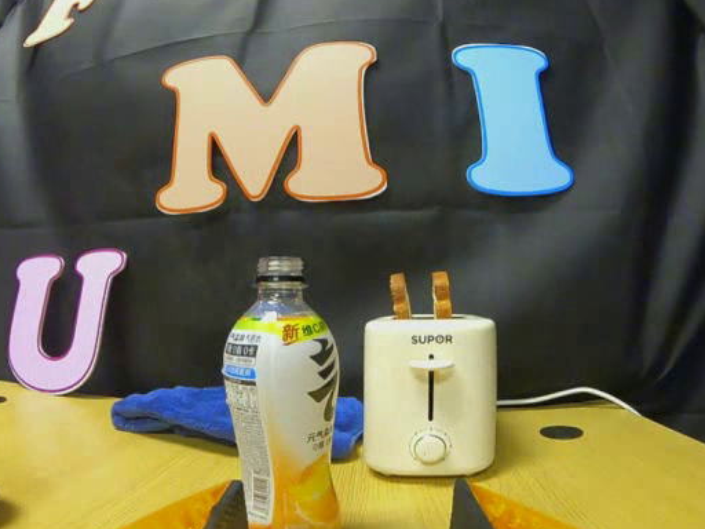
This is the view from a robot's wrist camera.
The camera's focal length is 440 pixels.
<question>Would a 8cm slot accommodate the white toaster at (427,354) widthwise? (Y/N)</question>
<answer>N</answer>
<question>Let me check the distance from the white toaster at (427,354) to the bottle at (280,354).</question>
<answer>20.2cm</answer>
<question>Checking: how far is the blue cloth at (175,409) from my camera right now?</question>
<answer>48.5cm</answer>
